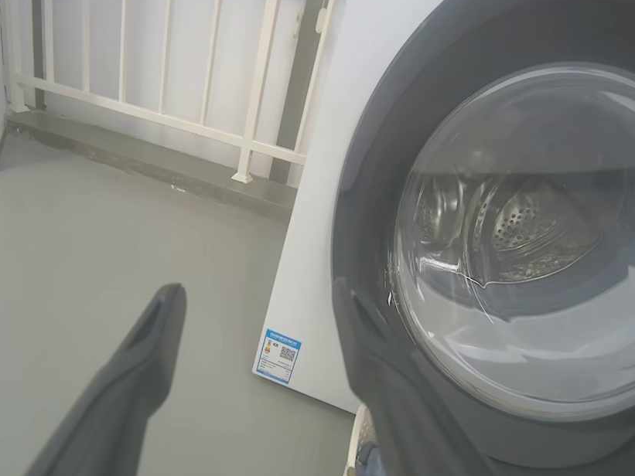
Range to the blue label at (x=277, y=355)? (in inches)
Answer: 26.1
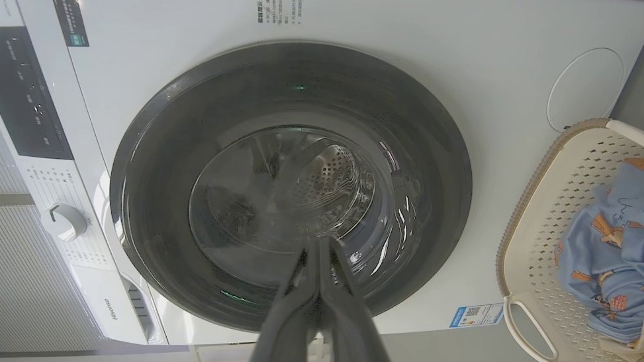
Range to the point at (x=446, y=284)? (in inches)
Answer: 22.0
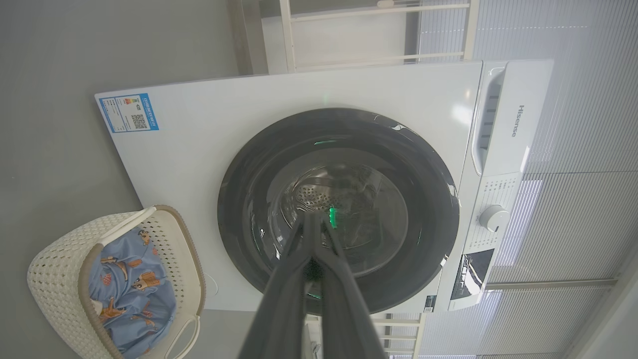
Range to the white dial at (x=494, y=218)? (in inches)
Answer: 18.1
